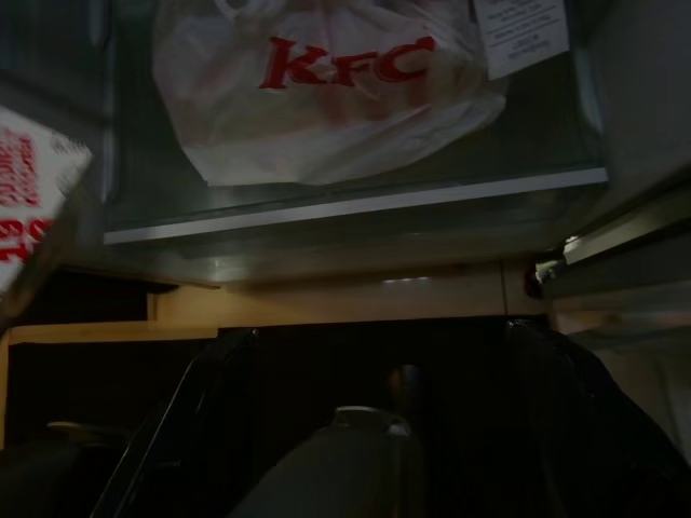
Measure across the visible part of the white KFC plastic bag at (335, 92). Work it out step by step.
Physical span ≈ 22.4 cm
Endpoints: (161, 92), (502, 92)
Apparent span = 502 - 161 = 341 px
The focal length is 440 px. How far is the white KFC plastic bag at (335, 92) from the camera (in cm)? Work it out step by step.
Distance from the camera = focal length * physical span / apparent span = 440 * 22.4 / 341 = 28.9 cm
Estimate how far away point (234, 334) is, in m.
0.097
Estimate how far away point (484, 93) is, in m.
0.274
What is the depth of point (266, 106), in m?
0.281
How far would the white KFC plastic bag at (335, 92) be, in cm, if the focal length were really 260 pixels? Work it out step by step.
Distance from the camera = focal length * physical span / apparent span = 260 * 22.4 / 341 = 17.1 cm
